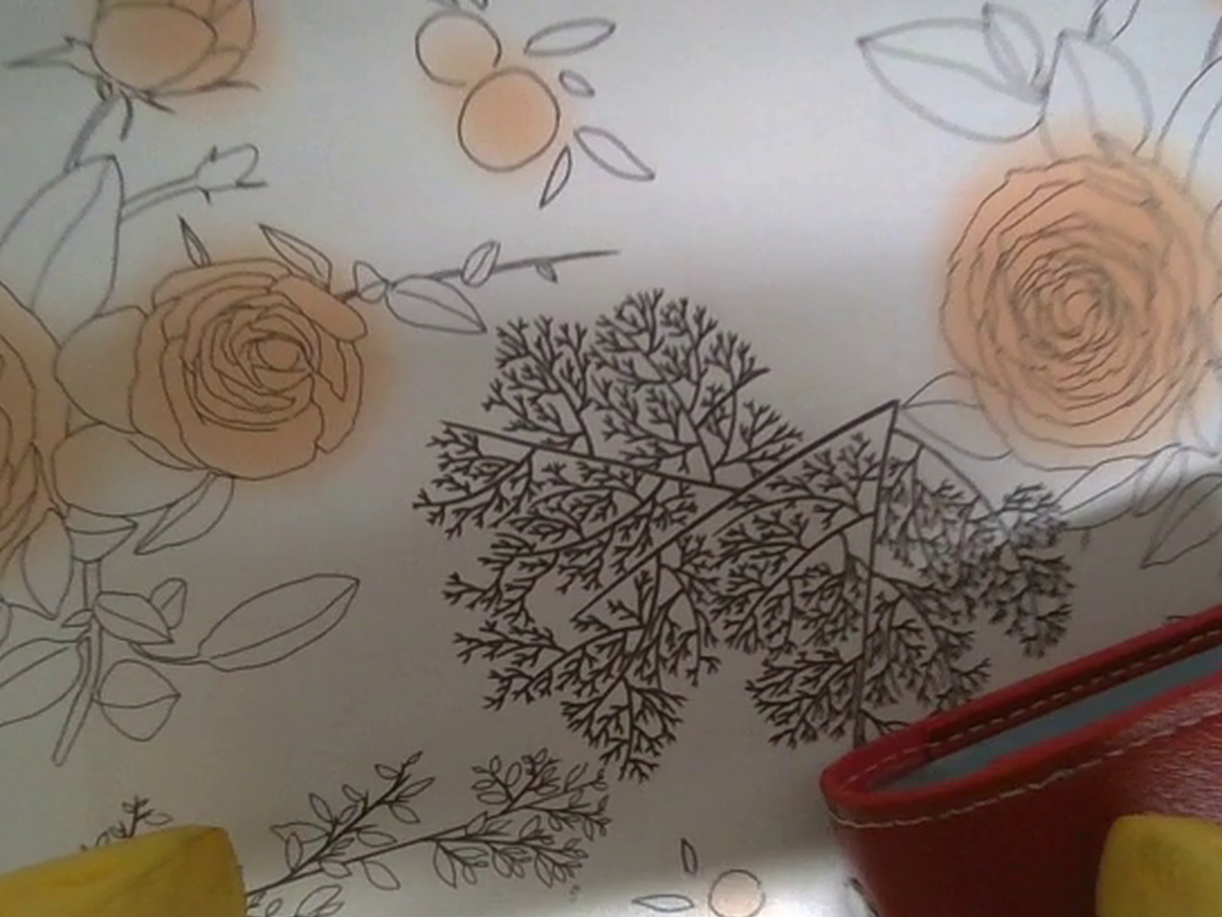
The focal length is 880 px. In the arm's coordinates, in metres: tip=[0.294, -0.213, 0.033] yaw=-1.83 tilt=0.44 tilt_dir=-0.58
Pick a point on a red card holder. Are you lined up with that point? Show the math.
Red card holder: at (976, 864)
Where the gripper would land: (650, 803)
Offset right in the picture ≈ 0.033 m
Offset up in the picture ≈ -0.001 m
Picture right, in the arm's axes = (cos(yaw), sin(yaw)) = (cos(-1.83), sin(-1.83)) = (-0.256, -0.967)
Picture up, in the arm's axes = (-sin(yaw), cos(yaw)) = (0.967, -0.256)
Move = offset right · picture right + offset up · picture up = 0.033 · (-0.256, -0.967) + (-0.001) · (0.967, -0.256) = (-0.009, -0.032) m
Target = tip + move = (0.294, -0.213) + (-0.009, -0.032) = (0.285, -0.245) m
Distance to move = √((-0.009)² + (-0.032)²) = 0.033 m
Lined up (within 0.02 m)? 0.033 ≥ 0.02, so no
